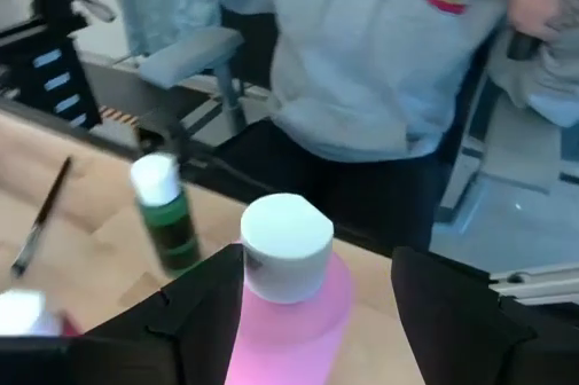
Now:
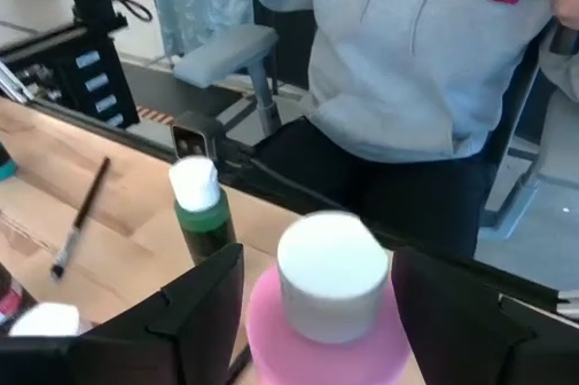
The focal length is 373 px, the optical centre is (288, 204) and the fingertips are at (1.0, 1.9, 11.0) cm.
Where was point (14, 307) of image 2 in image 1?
out of view
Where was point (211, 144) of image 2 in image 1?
[174, 144]
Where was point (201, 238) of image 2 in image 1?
[162, 233]
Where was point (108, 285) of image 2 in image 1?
[71, 281]
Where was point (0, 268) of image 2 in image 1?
out of view
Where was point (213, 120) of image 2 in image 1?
[178, 121]
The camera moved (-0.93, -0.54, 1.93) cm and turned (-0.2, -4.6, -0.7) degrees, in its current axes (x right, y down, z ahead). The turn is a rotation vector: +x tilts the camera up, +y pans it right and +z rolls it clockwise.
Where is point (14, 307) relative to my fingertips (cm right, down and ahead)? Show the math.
Same point in image 1: out of view, so can't triangulate
Depth ≈ 23.4 cm
Right of the camera ≈ -17.5 cm
Down from the camera ≈ 6.6 cm
From the fingertips = (right, down, depth) - fingertips = (-17.5, 6.6, 23.4) - (1.0, 1.9, 11.0) = (-18.5, 4.7, 12.4) cm
Between the fingers? no
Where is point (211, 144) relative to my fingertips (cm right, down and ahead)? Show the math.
Same point in image 1: (174, 144)
Lens distortion: small
With the camera's turn undone = (174, 144) rotated by (0.2, 4.6, 0.7) degrees = (207, 143)
Disparity in x = 207 - 211 = -4 px, too small to triangulate
Depth ≈ 33.8 cm
Right of the camera = (x - centre x) · depth / focal length = (211 - 288) · 33.8 / 373 = -7.0 cm
Down from the camera = (y - centre y) · depth / focal length = (144 - 204) · 33.8 / 373 = -5.4 cm
From the fingertips = (right, down, depth) - fingertips = (-7.0, -5.4, 33.8) - (1.0, 1.9, 11.0) = (-8.0, -7.3, 22.8) cm
Between the fingers? no
